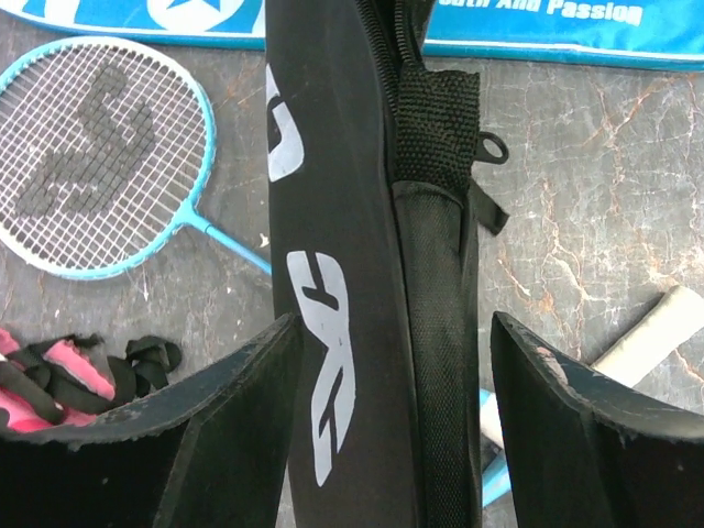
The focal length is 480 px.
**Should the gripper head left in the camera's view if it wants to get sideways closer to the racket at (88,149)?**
yes

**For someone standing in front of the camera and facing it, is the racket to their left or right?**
right

